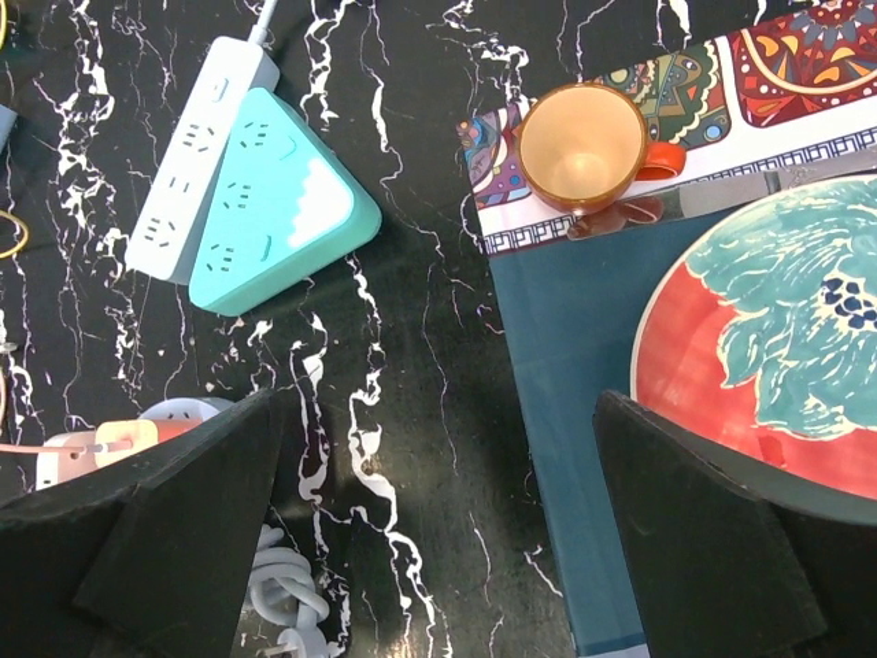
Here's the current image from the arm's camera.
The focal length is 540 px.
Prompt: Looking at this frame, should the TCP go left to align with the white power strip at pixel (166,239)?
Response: yes

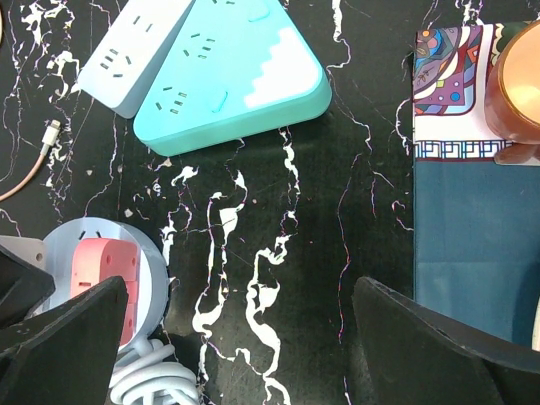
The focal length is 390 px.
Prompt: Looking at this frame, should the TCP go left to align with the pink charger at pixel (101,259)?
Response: yes

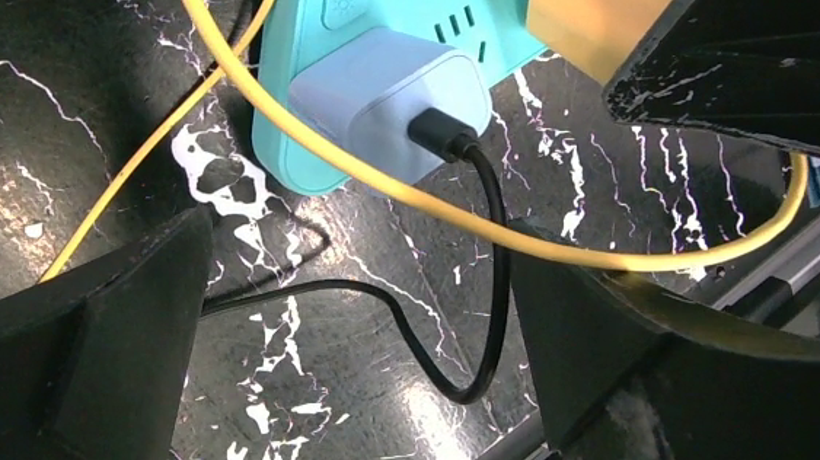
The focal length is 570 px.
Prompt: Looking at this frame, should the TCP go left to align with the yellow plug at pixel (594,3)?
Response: no

